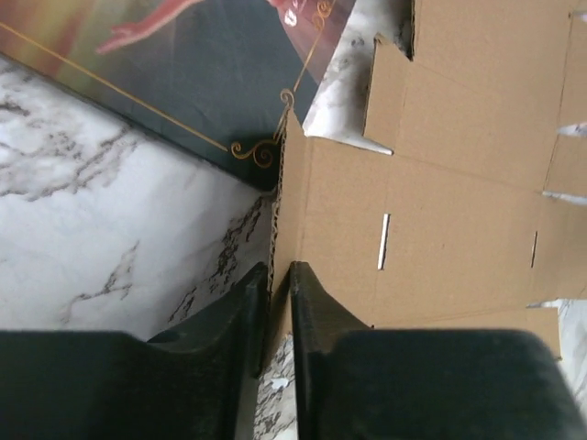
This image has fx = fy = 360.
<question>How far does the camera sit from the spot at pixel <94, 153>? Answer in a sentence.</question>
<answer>From where the picture was taken, the spot at pixel <94, 153> is about 4.5 inches away.</answer>
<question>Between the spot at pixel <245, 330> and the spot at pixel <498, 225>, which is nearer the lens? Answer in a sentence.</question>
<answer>In this photo, of the spot at pixel <498, 225> and the spot at pixel <245, 330>, the one closer to the camera is the spot at pixel <245, 330>.</answer>
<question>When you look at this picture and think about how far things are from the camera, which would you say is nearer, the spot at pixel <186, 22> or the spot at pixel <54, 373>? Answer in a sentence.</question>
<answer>Depth-wise, of the spot at pixel <186, 22> and the spot at pixel <54, 373>, the nearer is the spot at pixel <54, 373>.</answer>
